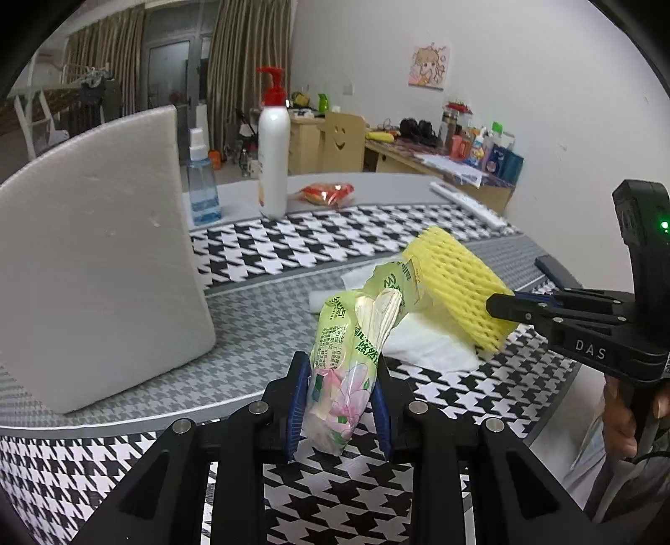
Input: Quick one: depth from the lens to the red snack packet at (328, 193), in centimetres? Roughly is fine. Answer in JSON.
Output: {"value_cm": 36}
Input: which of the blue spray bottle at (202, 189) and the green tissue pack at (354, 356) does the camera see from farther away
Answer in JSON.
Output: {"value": "blue spray bottle"}
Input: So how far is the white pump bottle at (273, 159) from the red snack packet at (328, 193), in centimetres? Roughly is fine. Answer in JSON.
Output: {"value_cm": 11}
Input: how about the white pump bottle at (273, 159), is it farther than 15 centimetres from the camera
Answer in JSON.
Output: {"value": true}
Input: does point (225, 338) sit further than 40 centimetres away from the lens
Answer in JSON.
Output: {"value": false}
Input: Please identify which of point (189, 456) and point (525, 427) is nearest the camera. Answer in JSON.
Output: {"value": "point (189, 456)"}
